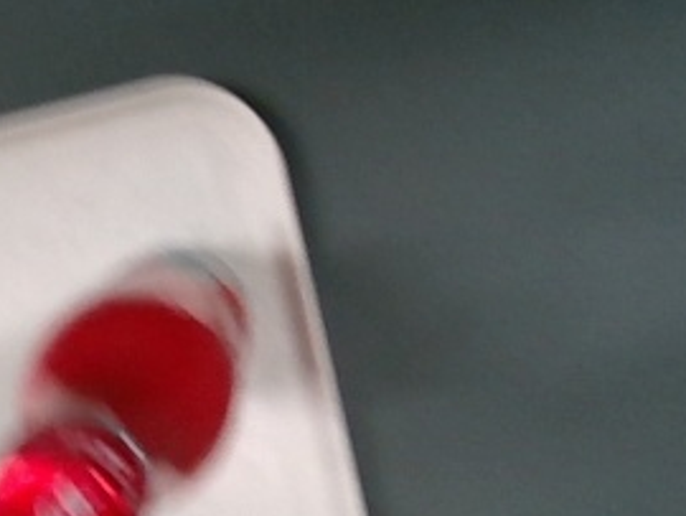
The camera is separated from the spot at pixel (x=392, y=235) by 335 mm.
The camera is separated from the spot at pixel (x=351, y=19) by 326 mm.
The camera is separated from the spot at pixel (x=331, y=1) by 324 mm.
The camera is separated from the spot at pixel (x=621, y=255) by 343 mm.
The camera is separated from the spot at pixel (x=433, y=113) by 332 mm.
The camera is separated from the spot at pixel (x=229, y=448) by 336 mm.
